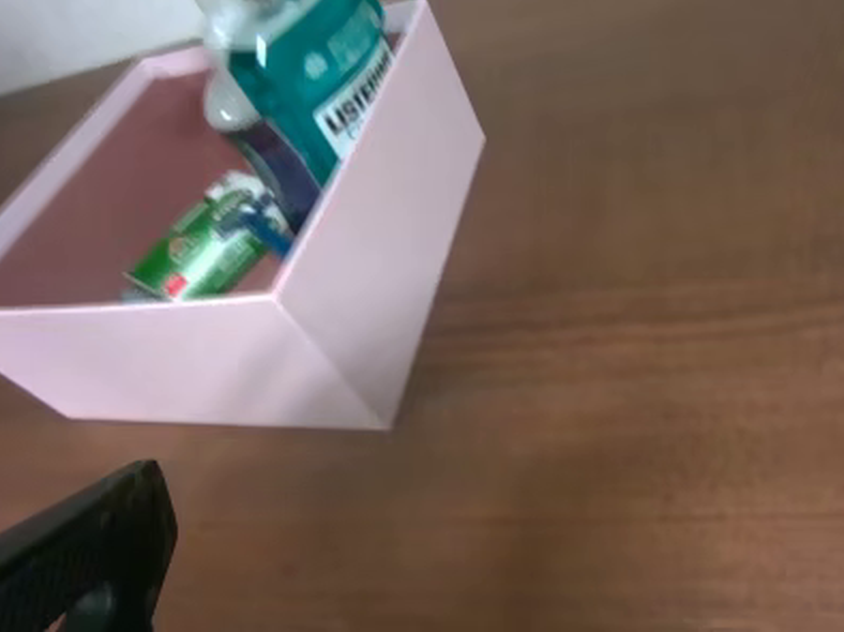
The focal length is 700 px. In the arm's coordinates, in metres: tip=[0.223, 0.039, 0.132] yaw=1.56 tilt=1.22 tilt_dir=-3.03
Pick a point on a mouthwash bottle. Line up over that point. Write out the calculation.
Mouthwash bottle: pixel (309, 54)
Going straight down, the gripper lands: below the image
Offset right in the image ≈ -0.094 m
Offset up in the image ≈ 0.209 m
Image right, in the arm's axes = (cos(yaw), sin(yaw)) = (cos(1.56), sin(1.56)) = (0.011, 1.000)
Image up, in the arm's axes = (-sin(yaw), cos(yaw)) = (-1.000, 0.011)
Move = offset right × image right + offset up × image up = -0.094 × (0.011, 1.000) + 0.209 × (-1.000, 0.011) = (-0.210, -0.092) m
Target = tip + move = (0.223, 0.039) + (-0.210, -0.092) = (0.013, -0.053) m
Distance to move = √((-0.210)² + (-0.092)²) = 0.229 m
Already lined up (within 0.02 m)? 0.229 ≥ 0.02, so no
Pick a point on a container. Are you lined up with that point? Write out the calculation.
Container: pixel (213, 365)
Going straight down, the gripper lands: below the image
Offset right in the image ≈ -0.154 m
Offset up in the image ≈ 0.116 m
Image right, in the arm's axes = (cos(yaw), sin(yaw)) = (cos(1.56), sin(1.56)) = (0.011, 1.000)
Image up, in the arm's axes = (-sin(yaw), cos(yaw)) = (-1.000, 0.011)
Move = offset right × image right + offset up × image up = -0.154 × (0.011, 1.000) + 0.116 × (-1.000, 0.011) = (-0.118, -0.153) m
Target = tip + move = (0.223, 0.039) + (-0.118, -0.153) = (0.105, -0.114) m
Distance to move = √((-0.118)² + (-0.153)²) = 0.193 m
Lined up (within 0.02 m)? 0.193 ≥ 0.02, so no
